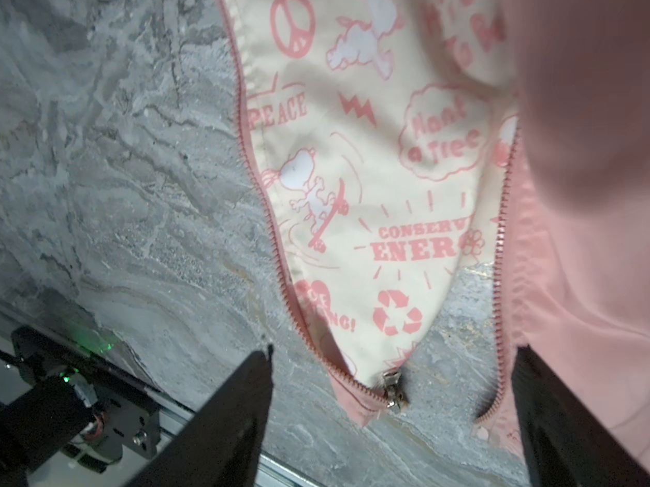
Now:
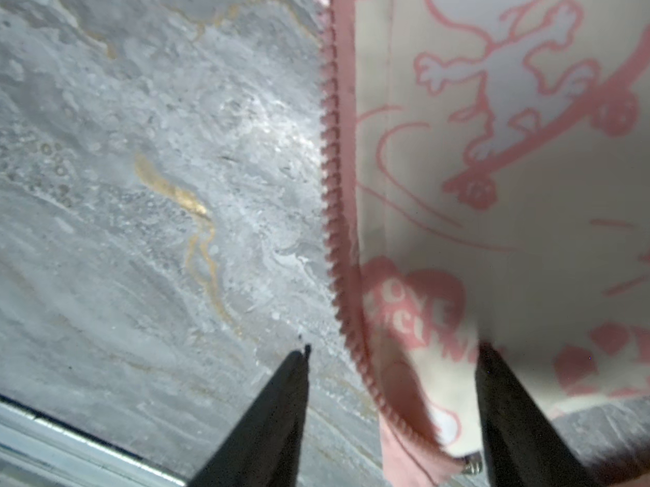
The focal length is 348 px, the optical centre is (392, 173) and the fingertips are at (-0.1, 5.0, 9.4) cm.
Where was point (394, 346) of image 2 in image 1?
[322, 324]
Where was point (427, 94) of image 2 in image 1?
[296, 213]
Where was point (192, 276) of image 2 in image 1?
[252, 312]
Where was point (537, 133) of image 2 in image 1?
[326, 219]
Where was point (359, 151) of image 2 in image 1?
[282, 237]
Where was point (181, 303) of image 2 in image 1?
[250, 329]
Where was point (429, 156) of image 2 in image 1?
[302, 234]
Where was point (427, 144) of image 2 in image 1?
[300, 230]
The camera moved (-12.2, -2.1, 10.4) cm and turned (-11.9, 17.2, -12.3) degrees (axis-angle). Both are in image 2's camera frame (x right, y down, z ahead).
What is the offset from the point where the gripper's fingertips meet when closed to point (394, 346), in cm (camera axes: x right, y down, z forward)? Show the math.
Same point in image 1: (322, 324)
Lens distortion: small
Corrected for the turn = (322, 324) rotated by (11.9, -17.2, 12.3) degrees = (186, 227)
Shift in x = 186 - 394 = -208 px
Pixels from centre = 186 - 392 = -206 px
Depth = (focal length * move right - pixels from centre * move ahead) / shift = (348 * (-12.2) - (-206) * 10.4) / (-208) = (-4245.6 - (-2142.4)) / (-208) = -2103.2 / (-208) = 10.1 cm
Right of the camera ~ 0.1 cm
Down from the camera ~ 4.7 cm
From the fingertips = (right, down, depth) - fingertips = (0.1, 4.7, 10.1) - (-0.1, 5.0, 9.4) = (0.2, -0.3, 0.7) cm
Is that point where the fingertips would close? maybe
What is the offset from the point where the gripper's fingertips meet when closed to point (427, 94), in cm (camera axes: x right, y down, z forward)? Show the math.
Same point in image 1: (296, 213)
Lens distortion: small
Corrected for the turn = (296, 213) rotated by (11.9, -17.2, 12.3) degrees = (170, 104)
Shift in x = 170 - 427 = -257 px
Pixels from centre = 170 - 392 = -222 px
Depth = (focal length * move right - pixels from centre * move ahead) / shift = (348 * (-12.2) - (-222) * 10.4) / (-257) = (-4245.6 - (-2308.8)) / (-257) = -1936.8 / (-257) = 7.5 cm
Right of the camera = (x - centre x) * depth / focal length = (427 - 392) * 7.5 / 348 = 0.8 cm
Down from the camera = (y - centre y) * depth / focal length = (94 - 173) * 7.5 / 348 = -1.7 cm
From the fingertips = (right, down, depth) - fingertips = (0.8, -1.7, 7.5) - (-0.1, 5.0, 9.4) = (0.9, -6.7, -1.9) cm
Is that point where the fingertips would close? no
